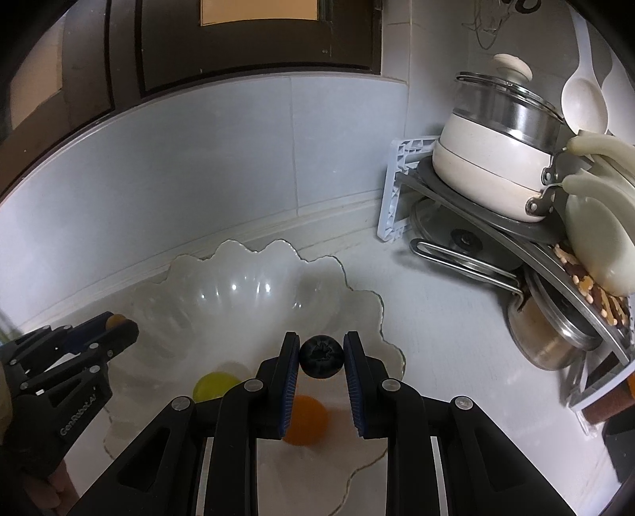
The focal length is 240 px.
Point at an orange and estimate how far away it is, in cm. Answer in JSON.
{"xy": [309, 416], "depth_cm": 16.5}
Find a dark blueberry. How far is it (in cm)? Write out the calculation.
Location: (320, 353)
Opposite edges: (305, 373), (336, 341)
Size in the image = sqrt((336 - 305)^2 + (373 - 341)^2) = 45 px
Real size: about 2.1 cm
Depth = focal length * real size / size in the image = 240 * 2.1 / 45 = 11.2 cm
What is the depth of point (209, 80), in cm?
21.3
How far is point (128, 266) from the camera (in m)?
0.258
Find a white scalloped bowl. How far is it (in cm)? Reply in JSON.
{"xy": [223, 312], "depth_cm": 26.4}
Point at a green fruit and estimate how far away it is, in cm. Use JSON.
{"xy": [212, 386], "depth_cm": 16.9}
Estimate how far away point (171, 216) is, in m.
0.254
